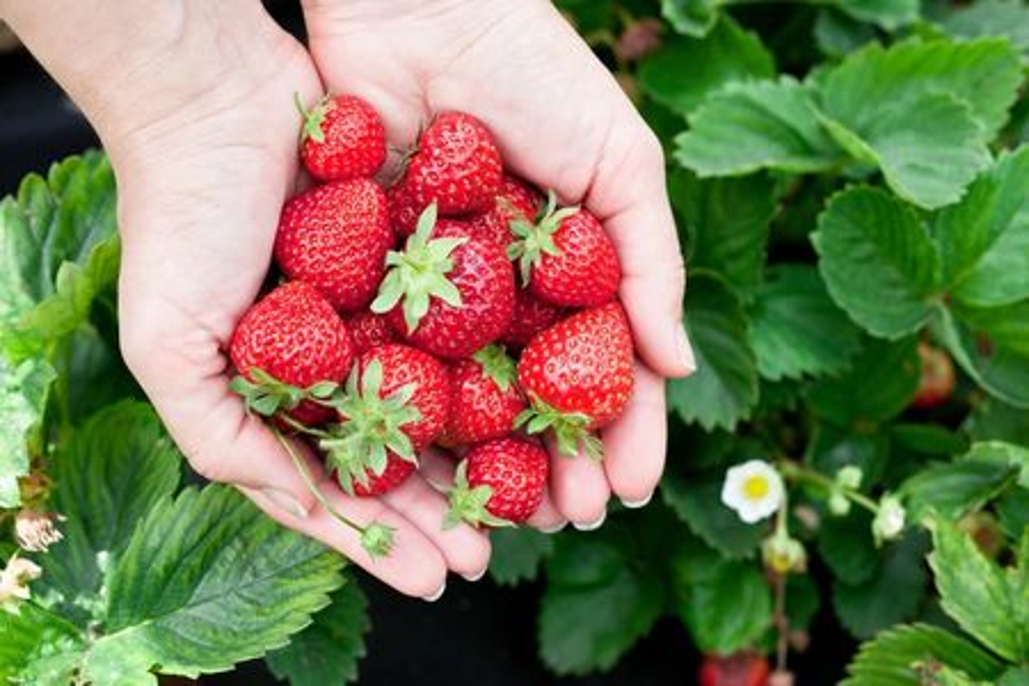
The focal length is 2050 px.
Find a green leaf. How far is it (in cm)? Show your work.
Position in the image: (209, 588)
Edge pixels: (90, 648), (318, 545)
Apparent size = √((318 − 90)² + (648 − 545)²) = 250 px
Physical size ≈ 7.6 cm
Depth = focal length × physical size ÷ apparent size = 2050 × 7.6 ÷ 250 = 62.3 cm
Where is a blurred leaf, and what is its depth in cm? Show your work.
Position in the image: (716, 360)
Edge pixels: (712, 277), (716, 426)
Apparent size = √((716 − 712)² + (426 − 277)²) = 149 px
Physical size ≈ 5.2 cm
Depth = focal length × physical size ÷ apparent size = 2050 × 5.2 ÷ 149 = 71.5 cm
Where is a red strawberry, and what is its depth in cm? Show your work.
Position in the image: (447, 289)
Edge pixels: (410, 238), (488, 341)
Apparent size = √((488 − 410)² + (341 − 238)²) = 129 px
Physical size ≈ 3.9 cm
Depth = focal length × physical size ÷ apparent size = 2050 × 3.9 ÷ 129 = 62.0 cm
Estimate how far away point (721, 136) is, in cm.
72.5
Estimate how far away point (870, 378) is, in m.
0.75
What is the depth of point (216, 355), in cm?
61.0
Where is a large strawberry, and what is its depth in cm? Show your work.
Position in the image: (579, 376)
Edge pixels: (559, 447), (609, 302)
Apparent size = √((609 − 559)² + (447 − 302)²) = 153 px
Physical size ≈ 4.6 cm
Depth = focal length × physical size ÷ apparent size = 2050 × 4.6 ÷ 153 = 61.6 cm
